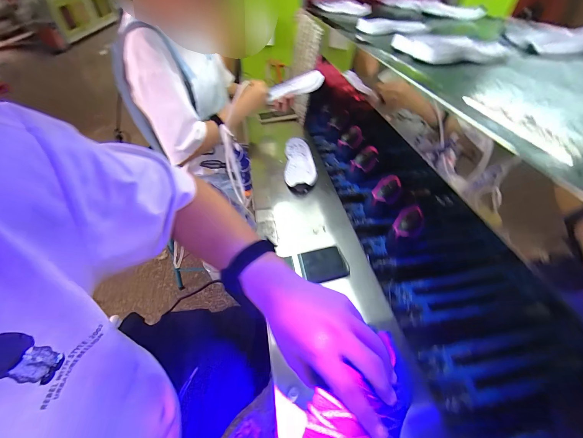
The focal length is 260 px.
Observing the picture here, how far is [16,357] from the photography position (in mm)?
206

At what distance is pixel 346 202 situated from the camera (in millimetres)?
837

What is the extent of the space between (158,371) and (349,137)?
2.927ft

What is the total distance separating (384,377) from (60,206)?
12.70 inches

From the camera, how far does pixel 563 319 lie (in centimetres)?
52.6

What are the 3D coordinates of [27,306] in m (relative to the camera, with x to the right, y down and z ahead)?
(-0.212, 0.070, 0.206)

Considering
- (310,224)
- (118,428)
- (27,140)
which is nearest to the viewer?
(27,140)

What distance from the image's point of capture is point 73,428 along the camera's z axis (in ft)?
0.796

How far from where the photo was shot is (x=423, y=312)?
54.9 centimetres

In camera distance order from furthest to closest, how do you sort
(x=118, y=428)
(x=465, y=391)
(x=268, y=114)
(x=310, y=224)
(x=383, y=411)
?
(x=268, y=114) > (x=310, y=224) > (x=465, y=391) > (x=118, y=428) > (x=383, y=411)

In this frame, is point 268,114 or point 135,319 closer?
point 135,319

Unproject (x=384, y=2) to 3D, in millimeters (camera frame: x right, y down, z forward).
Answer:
(473, -1104, 1310)

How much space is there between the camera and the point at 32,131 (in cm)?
20.6

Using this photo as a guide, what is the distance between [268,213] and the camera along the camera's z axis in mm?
707

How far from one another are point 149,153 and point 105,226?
11.8cm

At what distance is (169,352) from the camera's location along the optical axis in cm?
57.1

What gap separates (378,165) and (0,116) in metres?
1.042

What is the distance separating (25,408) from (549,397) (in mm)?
718

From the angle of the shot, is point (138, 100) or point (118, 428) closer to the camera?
point (118, 428)

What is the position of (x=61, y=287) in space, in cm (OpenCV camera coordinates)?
(-20.2, 6.0, 22.5)

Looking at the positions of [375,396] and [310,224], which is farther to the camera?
[310,224]

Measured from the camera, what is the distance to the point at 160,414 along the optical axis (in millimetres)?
343

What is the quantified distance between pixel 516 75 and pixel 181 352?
0.987 metres
